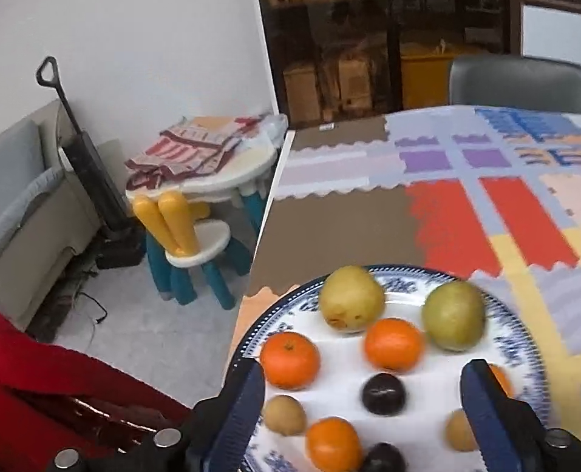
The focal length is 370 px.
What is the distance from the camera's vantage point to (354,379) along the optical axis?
239 mm

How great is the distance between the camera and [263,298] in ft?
1.076

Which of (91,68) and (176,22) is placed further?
(91,68)

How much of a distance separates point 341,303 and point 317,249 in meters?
0.127

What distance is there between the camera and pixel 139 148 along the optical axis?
175.7cm

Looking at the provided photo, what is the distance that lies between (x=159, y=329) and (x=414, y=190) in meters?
1.254

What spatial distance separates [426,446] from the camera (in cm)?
18.6

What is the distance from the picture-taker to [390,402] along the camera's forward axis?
0.202m

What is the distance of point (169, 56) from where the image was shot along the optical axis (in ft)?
4.847

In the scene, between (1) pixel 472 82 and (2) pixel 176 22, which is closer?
(1) pixel 472 82

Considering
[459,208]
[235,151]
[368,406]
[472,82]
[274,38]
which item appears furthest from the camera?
[235,151]

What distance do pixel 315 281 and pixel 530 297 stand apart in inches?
7.23

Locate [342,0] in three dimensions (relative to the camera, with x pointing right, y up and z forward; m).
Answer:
(0.137, 0.809, 1.090)

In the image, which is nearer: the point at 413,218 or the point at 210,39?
the point at 413,218

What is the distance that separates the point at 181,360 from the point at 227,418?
1.286m

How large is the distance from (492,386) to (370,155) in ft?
1.567

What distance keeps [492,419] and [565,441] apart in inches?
0.82

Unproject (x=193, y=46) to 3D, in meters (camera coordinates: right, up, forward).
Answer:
(-0.454, 0.822, 1.449)

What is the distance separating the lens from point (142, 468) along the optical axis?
2.59 inches

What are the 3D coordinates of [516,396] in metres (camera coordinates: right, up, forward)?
(0.139, -0.101, 0.187)

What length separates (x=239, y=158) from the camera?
4.127ft

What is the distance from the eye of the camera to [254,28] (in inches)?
54.65

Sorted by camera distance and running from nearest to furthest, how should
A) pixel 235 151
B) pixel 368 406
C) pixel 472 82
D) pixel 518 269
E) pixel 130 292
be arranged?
pixel 368 406 < pixel 518 269 < pixel 472 82 < pixel 235 151 < pixel 130 292
